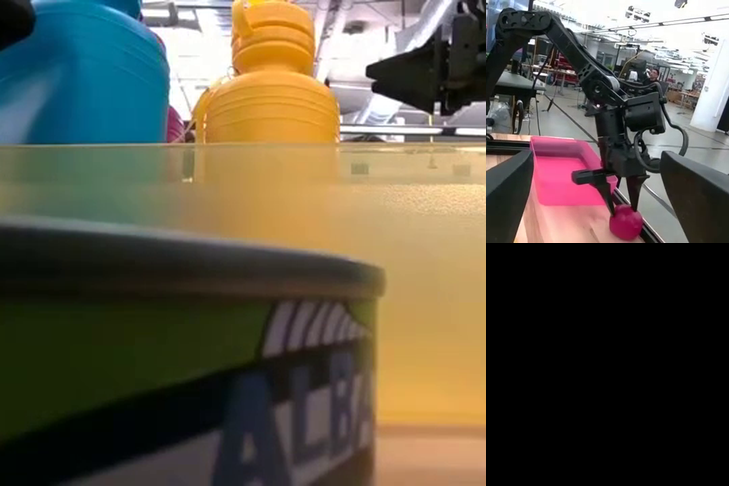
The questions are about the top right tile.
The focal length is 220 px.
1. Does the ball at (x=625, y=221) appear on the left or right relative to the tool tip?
right
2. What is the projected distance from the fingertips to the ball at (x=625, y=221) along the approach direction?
0.229 meters
